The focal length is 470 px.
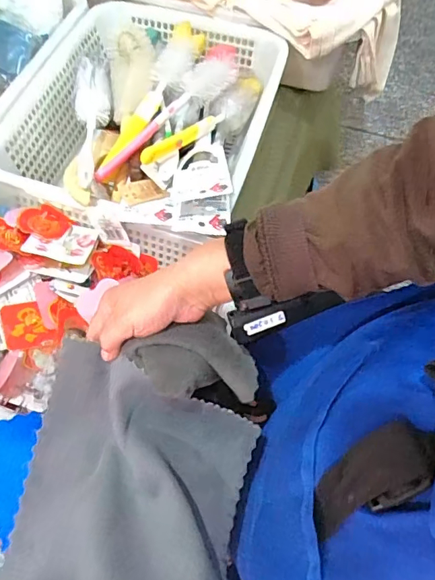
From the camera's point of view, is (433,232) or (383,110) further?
(383,110)

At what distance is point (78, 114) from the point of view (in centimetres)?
71.6

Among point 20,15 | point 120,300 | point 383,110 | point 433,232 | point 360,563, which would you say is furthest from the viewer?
point 383,110

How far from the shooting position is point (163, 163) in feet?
2.177

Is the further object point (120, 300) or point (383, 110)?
point (383, 110)

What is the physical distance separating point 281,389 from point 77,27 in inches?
28.35

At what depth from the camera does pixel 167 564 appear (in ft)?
1.175

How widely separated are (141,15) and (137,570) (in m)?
0.877

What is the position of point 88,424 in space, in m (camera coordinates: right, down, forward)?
(-0.120, 0.125, 0.429)

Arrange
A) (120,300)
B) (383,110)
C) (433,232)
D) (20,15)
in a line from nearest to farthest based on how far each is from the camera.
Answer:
1. (433,232)
2. (120,300)
3. (20,15)
4. (383,110)

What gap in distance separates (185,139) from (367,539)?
557 millimetres

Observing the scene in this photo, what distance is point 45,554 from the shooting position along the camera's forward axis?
37.6 cm

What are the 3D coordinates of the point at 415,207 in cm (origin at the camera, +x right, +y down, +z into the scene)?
(13.4, -5.5, 32.5)

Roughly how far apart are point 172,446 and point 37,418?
135 millimetres

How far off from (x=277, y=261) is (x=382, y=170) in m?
0.098

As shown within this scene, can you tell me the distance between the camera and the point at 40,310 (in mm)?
574

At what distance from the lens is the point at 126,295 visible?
412mm

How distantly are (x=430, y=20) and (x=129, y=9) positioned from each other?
1335mm

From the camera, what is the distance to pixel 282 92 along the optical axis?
36.31 inches

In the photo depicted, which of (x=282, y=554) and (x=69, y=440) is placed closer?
(x=282, y=554)

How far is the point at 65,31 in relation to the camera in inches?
33.02

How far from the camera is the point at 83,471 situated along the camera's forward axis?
41.1cm

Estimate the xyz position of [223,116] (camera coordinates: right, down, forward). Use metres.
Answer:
(0.008, -0.260, 0.732)
